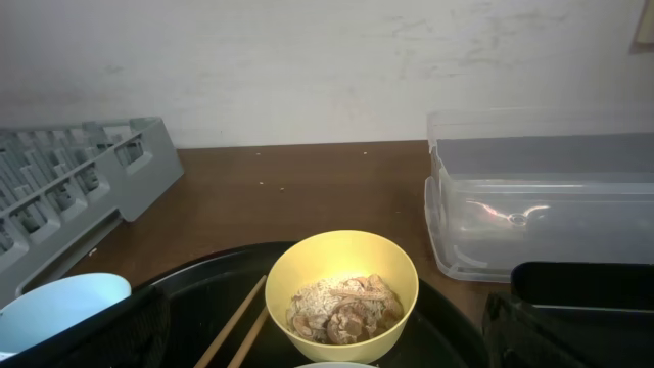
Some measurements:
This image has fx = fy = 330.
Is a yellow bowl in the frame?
Yes
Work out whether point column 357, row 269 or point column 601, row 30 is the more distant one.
point column 601, row 30
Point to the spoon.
Spoon not visible
